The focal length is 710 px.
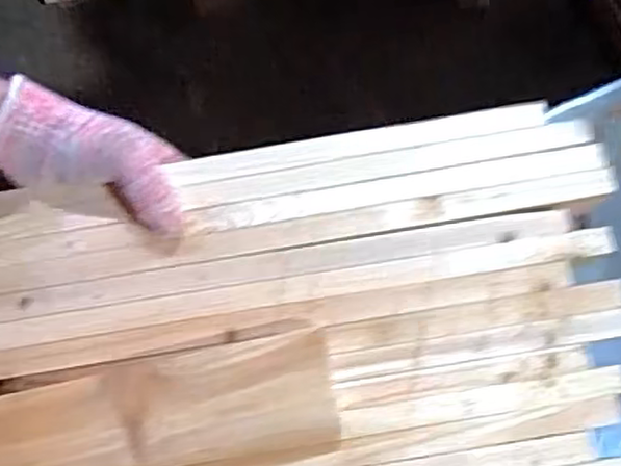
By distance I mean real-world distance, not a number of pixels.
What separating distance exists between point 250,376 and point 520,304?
181 mm

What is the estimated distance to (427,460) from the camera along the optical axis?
0.440 m

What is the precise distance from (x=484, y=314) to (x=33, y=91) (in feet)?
1.080

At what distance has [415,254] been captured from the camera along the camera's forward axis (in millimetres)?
468

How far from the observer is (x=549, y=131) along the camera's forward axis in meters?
0.479

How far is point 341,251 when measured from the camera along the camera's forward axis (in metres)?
0.473

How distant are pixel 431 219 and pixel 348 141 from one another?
0.079 meters

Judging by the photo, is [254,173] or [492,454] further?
[254,173]

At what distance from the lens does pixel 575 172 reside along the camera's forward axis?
470mm

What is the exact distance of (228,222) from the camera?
0.484 m

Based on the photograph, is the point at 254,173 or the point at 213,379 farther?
the point at 254,173

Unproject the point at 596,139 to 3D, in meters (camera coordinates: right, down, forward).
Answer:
(0.197, -0.064, 0.474)

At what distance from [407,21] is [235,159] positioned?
0.934 meters

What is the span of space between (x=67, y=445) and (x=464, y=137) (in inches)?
12.68

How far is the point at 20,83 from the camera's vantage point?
1.565 feet

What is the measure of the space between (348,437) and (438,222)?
152 millimetres

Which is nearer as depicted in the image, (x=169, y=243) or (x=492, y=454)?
(x=492, y=454)

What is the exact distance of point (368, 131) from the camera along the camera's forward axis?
49.1cm

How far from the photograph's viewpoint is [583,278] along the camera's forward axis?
1.507 feet

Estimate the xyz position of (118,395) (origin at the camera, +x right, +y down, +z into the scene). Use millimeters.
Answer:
(-117, 100, 443)

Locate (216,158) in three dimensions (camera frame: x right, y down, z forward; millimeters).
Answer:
(-63, -51, 496)
